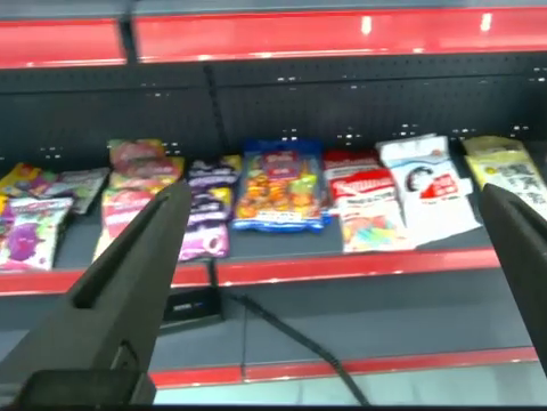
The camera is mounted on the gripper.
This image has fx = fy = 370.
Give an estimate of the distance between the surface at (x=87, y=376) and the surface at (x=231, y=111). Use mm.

727 mm

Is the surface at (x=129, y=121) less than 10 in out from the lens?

no

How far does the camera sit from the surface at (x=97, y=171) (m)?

0.825 m

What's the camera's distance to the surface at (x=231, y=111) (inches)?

29.8 in

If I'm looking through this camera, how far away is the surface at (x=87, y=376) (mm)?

65 mm

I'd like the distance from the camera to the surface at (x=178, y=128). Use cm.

78.9 cm

